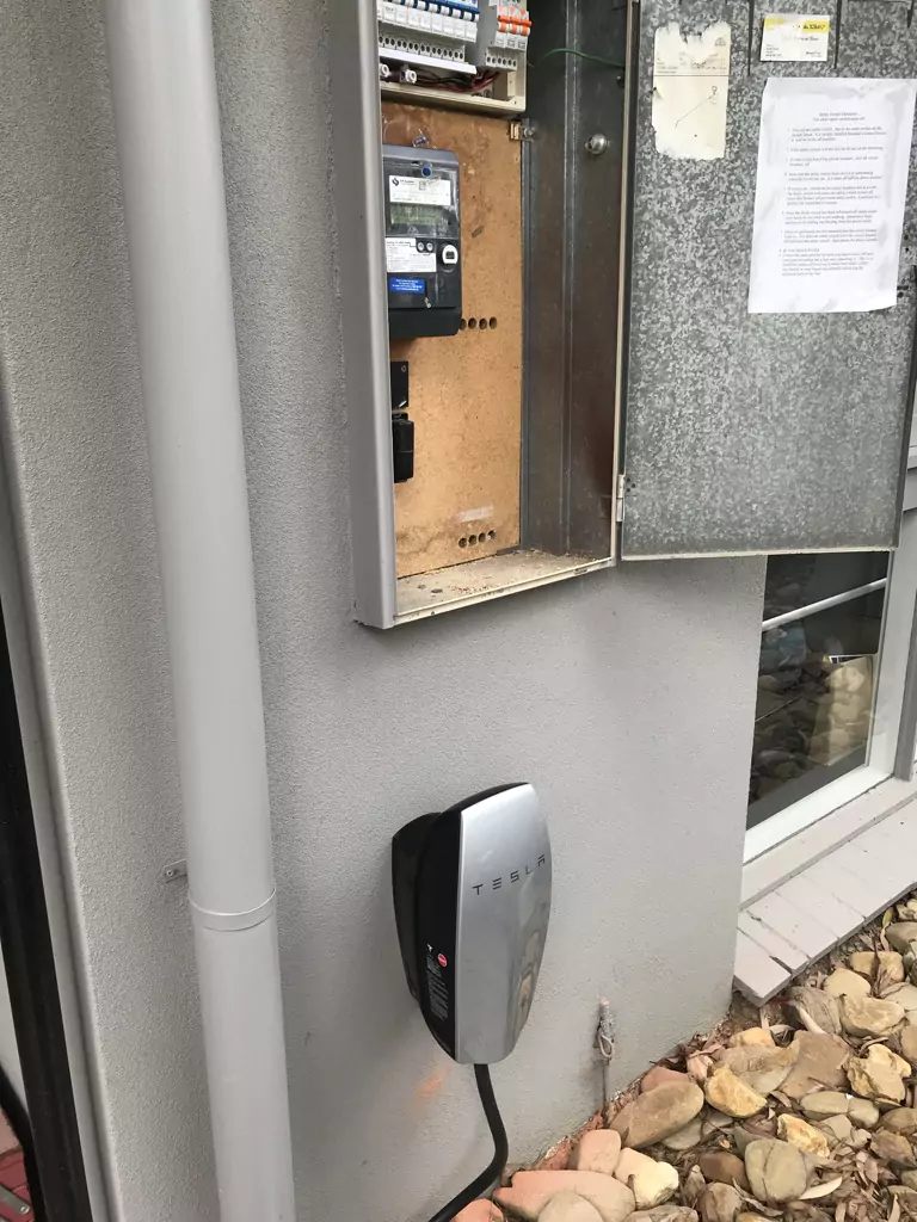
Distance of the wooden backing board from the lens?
1.79m
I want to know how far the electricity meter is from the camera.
1.61m
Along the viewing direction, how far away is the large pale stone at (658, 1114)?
2.17m
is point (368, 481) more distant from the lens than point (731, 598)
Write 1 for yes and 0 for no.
0
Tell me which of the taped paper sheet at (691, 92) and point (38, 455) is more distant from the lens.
the taped paper sheet at (691, 92)
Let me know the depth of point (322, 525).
1.60m
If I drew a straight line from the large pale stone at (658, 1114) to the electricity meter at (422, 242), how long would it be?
1.40m
